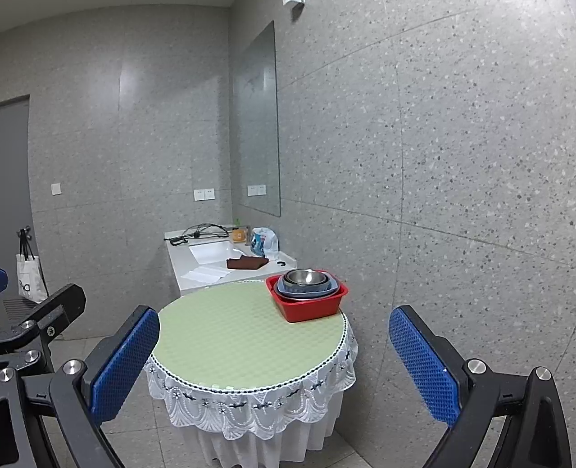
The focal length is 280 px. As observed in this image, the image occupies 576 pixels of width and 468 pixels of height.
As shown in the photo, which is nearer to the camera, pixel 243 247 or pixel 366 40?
pixel 366 40

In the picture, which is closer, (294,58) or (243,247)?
(294,58)

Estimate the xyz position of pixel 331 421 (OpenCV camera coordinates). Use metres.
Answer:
(0.137, 0.565, 0.691)

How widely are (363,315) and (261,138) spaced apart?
3.805 feet

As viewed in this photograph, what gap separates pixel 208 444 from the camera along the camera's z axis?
1.855 feet

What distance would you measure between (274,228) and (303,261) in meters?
0.333

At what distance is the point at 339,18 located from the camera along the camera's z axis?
796 mm

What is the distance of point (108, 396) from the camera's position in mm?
64

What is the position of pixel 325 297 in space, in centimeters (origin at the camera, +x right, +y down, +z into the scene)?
(10.5, 17.8, 75.9)

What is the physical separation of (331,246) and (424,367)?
1054mm

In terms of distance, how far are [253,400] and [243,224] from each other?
1691mm

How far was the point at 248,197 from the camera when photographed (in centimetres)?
194.2

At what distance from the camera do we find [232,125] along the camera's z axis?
6.790ft

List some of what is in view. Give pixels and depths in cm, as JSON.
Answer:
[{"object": "round table", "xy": [233, 336], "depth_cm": 70.7}, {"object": "steel bowl", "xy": [301, 276], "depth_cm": 85.4}, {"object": "red square basin", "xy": [309, 305], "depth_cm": 75.0}]

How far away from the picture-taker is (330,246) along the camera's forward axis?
1140 mm

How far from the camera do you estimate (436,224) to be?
664mm

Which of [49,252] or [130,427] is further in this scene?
[49,252]

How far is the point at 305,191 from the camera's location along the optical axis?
4.103 ft
